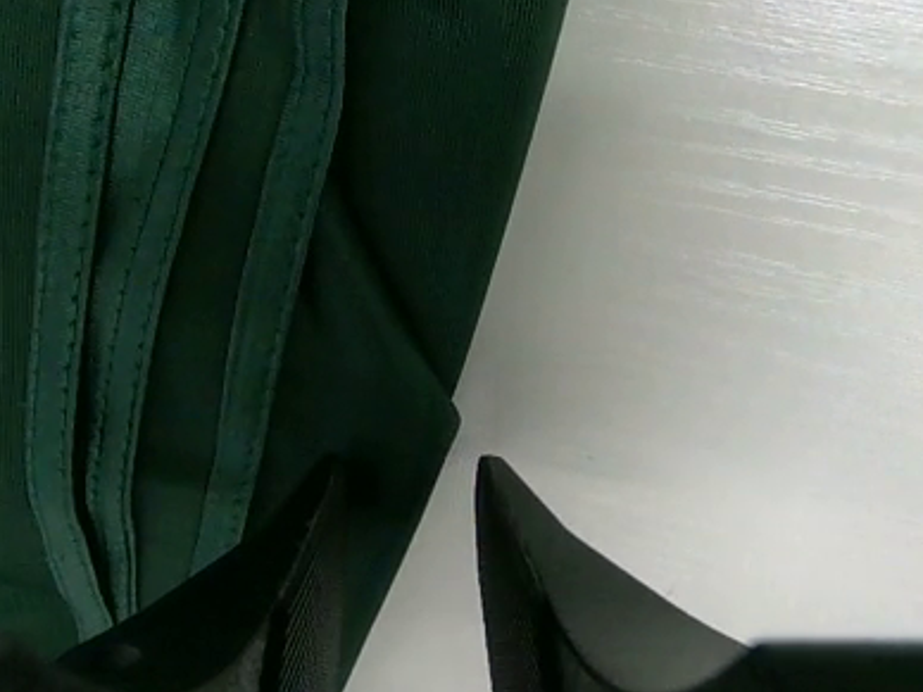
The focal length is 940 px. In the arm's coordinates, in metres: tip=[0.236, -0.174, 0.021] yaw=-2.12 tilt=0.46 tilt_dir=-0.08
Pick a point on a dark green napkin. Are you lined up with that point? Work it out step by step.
Dark green napkin: pixel (220, 63)
Where the gripper would land: (410, 477)
Offset right in the image ~ -0.024 m
Offset up in the image ~ 0.064 m
Image right, in the arm's axes = (cos(yaw), sin(yaw)) = (cos(-2.12), sin(-2.12)) = (-0.522, -0.853)
Image up, in the arm's axes = (-sin(yaw), cos(yaw)) = (0.853, -0.522)
Move = offset right * image right + offset up * image up = -0.024 * (-0.522, -0.853) + 0.064 * (0.853, -0.522) = (0.067, -0.013) m
New position = tip + move = (0.236, -0.174) + (0.067, -0.013) = (0.303, -0.187) m
Distance to move = sqrt(0.067**2 + (-0.013)**2) = 0.068 m
Lined up (within 0.02 m)? 0.068 >= 0.02, so no
